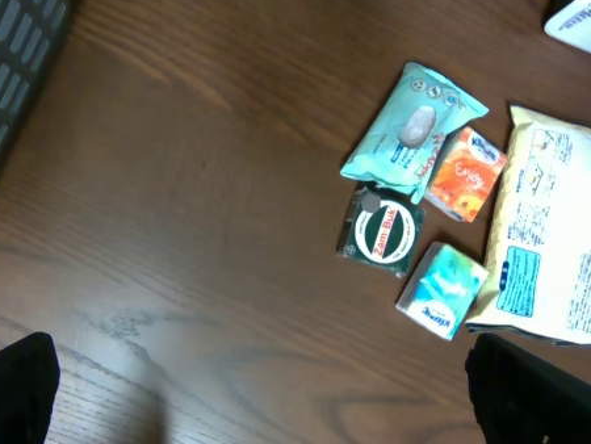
Q: gripper aperture needed for the small orange packet?
A: 5.3 centimeters
Q: What is the maximum extent of the small orange packet?
A: 7.5 centimeters
Q: Depth estimate for the small orange packet, please.
A: 38.1 centimeters
